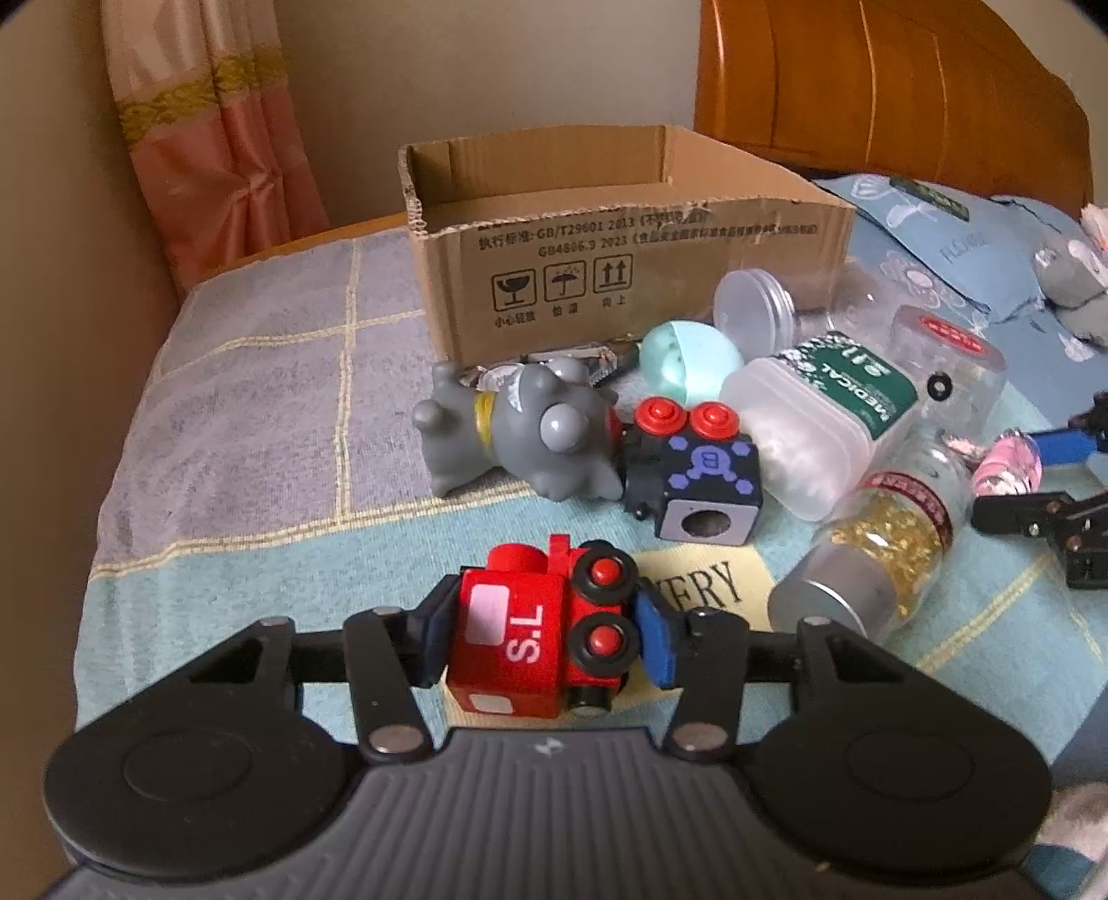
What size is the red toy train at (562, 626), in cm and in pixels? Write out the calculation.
True size ~ 4.6 cm
Edge pixels: (459, 617), (639, 634)
Size in pixels = sqrt((639 - 459)**2 + (634 - 617)**2) = 181 px
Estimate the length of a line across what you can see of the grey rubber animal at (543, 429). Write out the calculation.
True size ~ 7.0 cm
Edge pixels: (419, 431), (617, 428)
Size in pixels = sqrt((617 - 419)**2 + (431 - 428)**2) = 198 px
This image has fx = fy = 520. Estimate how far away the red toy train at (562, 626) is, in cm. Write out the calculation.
Distance from the camera = focal length * true size / size in pixels = 520 * 4.6 / 181 = 13.2 cm
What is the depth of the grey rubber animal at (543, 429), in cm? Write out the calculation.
Distance from the camera = focal length * true size / size in pixels = 520 * 7.0 / 198 = 18.4 cm
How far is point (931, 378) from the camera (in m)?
0.20
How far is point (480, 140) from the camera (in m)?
0.37
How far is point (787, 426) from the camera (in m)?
0.18
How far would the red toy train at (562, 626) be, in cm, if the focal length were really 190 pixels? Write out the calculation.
Distance from the camera = focal length * true size / size in pixels = 190 * 4.6 / 181 = 4.8 cm
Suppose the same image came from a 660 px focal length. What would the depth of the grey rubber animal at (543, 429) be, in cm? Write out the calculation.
Distance from the camera = focal length * true size / size in pixels = 660 * 7.0 / 198 = 23.3 cm
